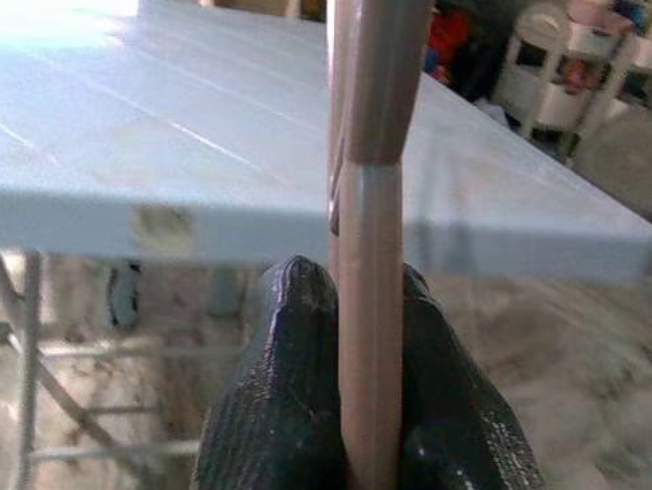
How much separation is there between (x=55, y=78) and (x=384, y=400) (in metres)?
0.447

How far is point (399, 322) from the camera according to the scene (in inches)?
2.42

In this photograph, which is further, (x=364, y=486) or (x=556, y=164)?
(x=556, y=164)

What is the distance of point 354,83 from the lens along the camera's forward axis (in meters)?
0.062

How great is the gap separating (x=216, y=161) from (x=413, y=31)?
0.281 metres

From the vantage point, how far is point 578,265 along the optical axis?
1.221 feet

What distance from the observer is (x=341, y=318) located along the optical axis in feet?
0.202

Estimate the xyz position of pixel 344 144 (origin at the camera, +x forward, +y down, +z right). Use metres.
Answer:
(0.063, -0.012, 0.002)

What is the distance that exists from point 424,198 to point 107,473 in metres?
0.827

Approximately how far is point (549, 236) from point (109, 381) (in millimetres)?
965

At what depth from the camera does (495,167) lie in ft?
1.504

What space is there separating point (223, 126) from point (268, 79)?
0.617 ft

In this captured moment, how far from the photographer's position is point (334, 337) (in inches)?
2.65

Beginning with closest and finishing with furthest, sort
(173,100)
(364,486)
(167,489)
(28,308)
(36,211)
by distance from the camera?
(364,486) < (36,211) < (173,100) < (28,308) < (167,489)

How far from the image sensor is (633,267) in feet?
1.266

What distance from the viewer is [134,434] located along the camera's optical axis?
98.9 cm

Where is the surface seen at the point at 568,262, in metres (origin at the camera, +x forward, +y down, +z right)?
(0.369, 0.012, 0.161)

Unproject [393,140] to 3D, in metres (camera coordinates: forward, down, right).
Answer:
(0.063, -0.012, 0.008)

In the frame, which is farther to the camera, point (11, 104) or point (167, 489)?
point (167, 489)

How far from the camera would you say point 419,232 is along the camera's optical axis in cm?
32.5

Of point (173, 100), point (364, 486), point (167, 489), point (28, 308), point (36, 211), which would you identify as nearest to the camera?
point (364, 486)

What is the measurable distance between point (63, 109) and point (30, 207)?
0.422 ft

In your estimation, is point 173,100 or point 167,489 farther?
point 167,489
